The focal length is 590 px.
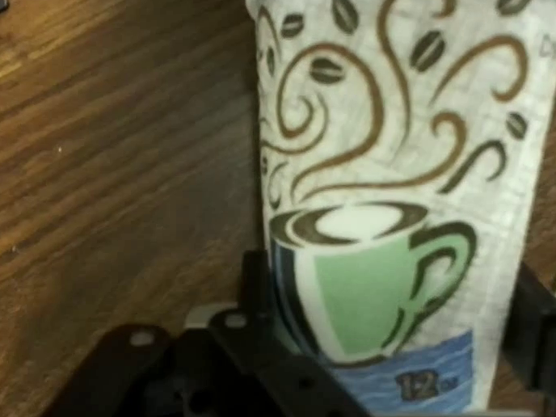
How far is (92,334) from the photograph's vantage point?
0.672ft

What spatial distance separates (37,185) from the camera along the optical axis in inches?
8.05

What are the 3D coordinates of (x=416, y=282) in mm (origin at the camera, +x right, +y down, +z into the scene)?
(30, 16, 127)

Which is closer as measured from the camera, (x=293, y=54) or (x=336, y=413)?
(x=336, y=413)

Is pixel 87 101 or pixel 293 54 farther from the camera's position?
pixel 87 101

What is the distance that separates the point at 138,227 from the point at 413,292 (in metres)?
0.109

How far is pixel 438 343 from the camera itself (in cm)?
13.3

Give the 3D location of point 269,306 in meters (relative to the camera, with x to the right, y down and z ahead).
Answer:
(-0.002, 0.022, 0.135)

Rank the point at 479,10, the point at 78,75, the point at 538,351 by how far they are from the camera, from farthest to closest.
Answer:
the point at 78,75 → the point at 538,351 → the point at 479,10

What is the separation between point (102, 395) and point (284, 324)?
5.3 cm

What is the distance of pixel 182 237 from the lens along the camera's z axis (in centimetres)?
20.4

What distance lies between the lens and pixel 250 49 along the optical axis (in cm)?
20.4

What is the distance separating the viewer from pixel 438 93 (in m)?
0.116

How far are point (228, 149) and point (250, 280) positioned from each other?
2.78 inches

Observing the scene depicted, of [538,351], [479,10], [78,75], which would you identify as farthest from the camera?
[78,75]

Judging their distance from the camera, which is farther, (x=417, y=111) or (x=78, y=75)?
(x=78, y=75)

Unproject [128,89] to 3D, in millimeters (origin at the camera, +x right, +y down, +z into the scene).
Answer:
(-52, -41, 204)

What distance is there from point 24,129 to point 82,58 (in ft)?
0.105

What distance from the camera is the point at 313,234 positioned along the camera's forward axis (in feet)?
0.425

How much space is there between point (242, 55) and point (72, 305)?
105 mm

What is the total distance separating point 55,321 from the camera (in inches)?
8.06

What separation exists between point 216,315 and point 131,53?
0.378 feet

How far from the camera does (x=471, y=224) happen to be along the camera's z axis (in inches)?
4.92
